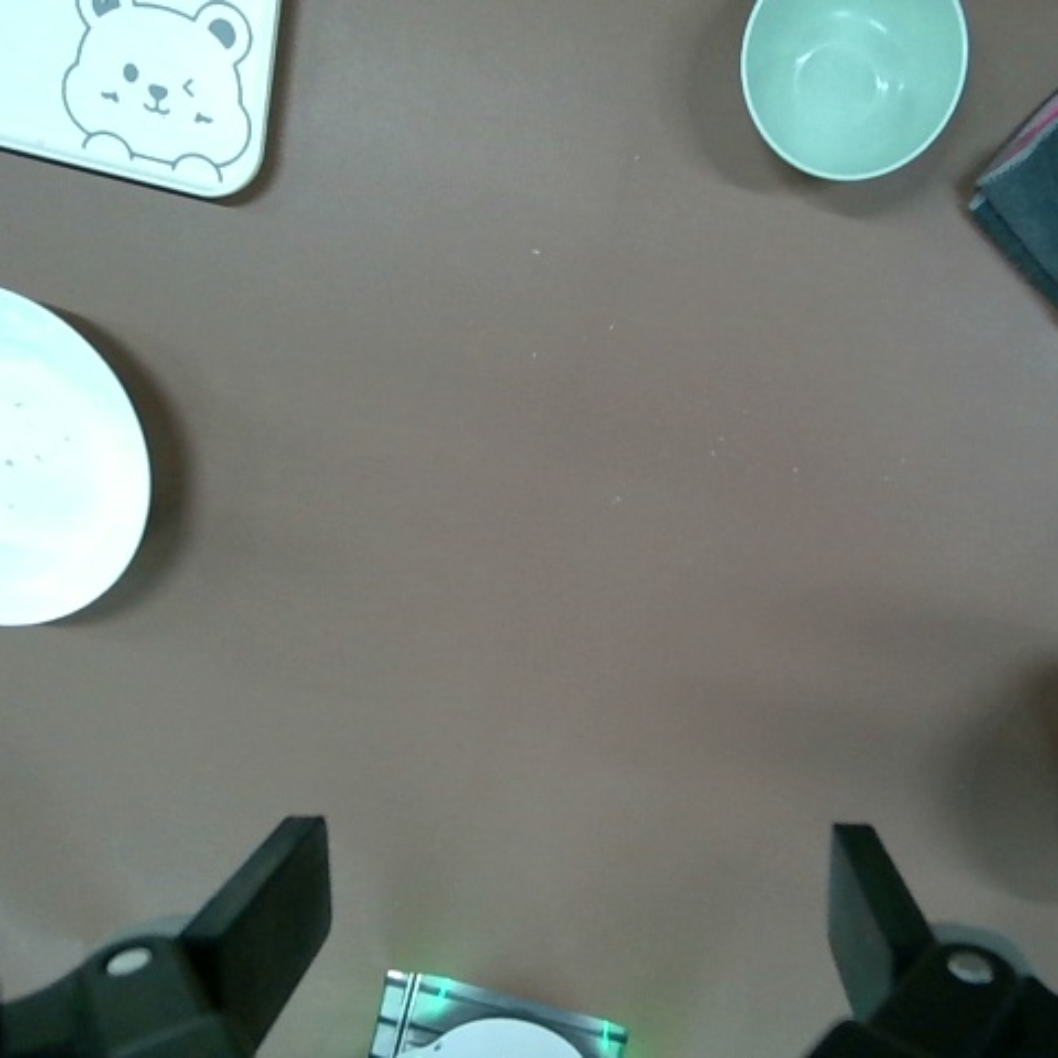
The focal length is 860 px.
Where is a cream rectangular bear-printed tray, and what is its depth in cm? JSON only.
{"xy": [135, 89], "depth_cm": 51.5}
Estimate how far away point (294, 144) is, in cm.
52.2
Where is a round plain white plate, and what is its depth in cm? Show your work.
Pixel: (42, 474)
Edge pixels: (40, 307), (40, 622)
Apparent size = 622 - 307 = 315 px
True size: about 20.8 cm
Distance from the camera = focal length * true size / apparent size = 860 * 20.8 / 315 = 56.8 cm
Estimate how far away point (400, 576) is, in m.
0.59
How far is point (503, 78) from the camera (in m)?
0.51
